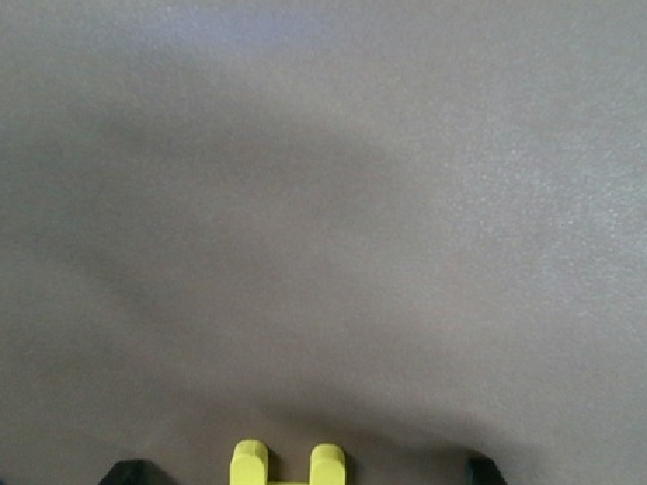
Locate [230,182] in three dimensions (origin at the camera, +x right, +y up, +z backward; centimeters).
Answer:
(-2.2, 1.4, -13.3)

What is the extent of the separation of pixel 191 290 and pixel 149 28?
0.063 metres

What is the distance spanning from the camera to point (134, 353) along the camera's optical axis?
0.139m

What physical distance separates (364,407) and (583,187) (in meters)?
0.077

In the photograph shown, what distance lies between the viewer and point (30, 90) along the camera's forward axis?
0.133 metres

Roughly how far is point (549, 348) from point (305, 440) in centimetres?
6.7

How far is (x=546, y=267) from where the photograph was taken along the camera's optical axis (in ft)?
0.430

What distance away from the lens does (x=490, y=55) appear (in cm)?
12.6

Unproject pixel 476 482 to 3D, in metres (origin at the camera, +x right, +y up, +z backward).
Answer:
(0.038, -0.059, -0.130)

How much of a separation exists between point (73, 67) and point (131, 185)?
0.099 ft

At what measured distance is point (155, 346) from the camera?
13.8 cm

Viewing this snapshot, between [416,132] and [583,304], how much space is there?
5.9 centimetres

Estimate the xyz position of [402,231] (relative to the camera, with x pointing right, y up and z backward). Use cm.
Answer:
(1.9, 0.2, -13.2)

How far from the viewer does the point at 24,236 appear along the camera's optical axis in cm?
13.6

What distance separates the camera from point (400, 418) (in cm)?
13.7

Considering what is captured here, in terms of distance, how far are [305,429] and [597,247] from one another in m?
0.086

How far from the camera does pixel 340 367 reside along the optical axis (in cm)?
13.6

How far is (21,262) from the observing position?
0.450 feet
